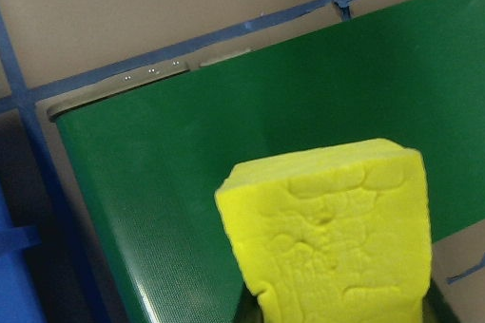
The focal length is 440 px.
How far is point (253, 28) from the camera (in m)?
0.33
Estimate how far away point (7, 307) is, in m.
0.24
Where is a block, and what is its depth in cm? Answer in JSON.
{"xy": [329, 257], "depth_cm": 13.4}
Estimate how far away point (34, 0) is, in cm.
30.8
